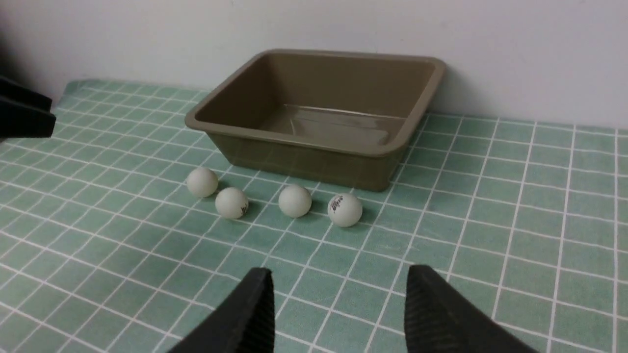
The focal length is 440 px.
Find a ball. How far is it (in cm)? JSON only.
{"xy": [343, 206], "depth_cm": 50.4}
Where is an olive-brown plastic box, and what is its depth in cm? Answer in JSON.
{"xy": [310, 116], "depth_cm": 72.9}
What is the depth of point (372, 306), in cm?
44.0
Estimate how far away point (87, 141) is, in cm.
81.4
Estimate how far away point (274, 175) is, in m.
0.63
